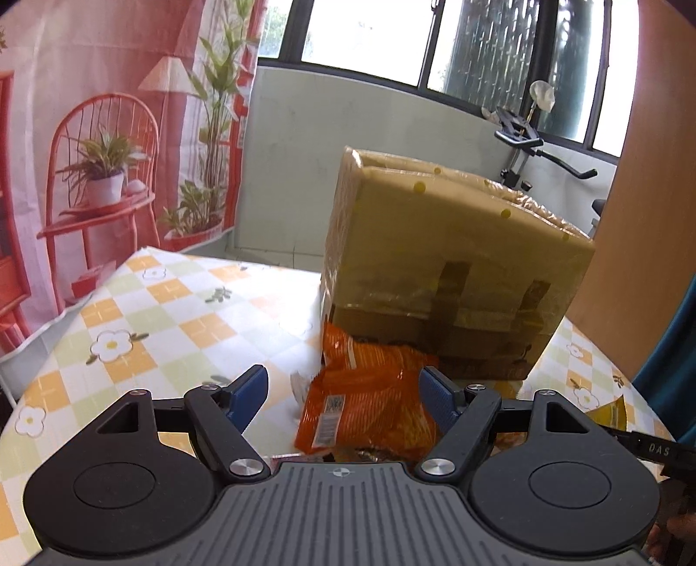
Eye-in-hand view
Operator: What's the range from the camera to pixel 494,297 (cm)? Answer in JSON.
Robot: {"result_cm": 29.9}
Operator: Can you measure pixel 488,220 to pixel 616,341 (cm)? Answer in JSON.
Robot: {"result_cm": 51.5}
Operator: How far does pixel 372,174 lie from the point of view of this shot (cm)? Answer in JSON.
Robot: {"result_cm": 23.1}
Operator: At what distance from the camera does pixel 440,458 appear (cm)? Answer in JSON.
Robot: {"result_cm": 6.2}
